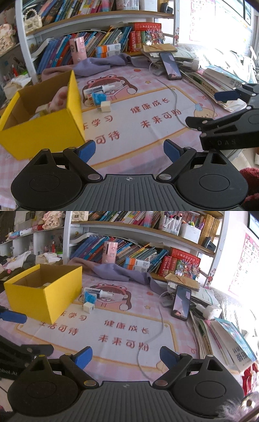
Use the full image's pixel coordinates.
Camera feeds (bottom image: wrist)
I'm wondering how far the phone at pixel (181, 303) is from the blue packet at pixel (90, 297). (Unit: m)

0.36m

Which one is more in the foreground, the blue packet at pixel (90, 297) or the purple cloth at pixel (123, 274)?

The blue packet

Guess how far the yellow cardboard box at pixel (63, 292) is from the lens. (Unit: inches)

13in

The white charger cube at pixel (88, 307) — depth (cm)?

36cm

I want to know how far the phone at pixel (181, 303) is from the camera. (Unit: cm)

46cm

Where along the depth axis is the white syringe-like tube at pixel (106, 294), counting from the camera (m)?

0.45m

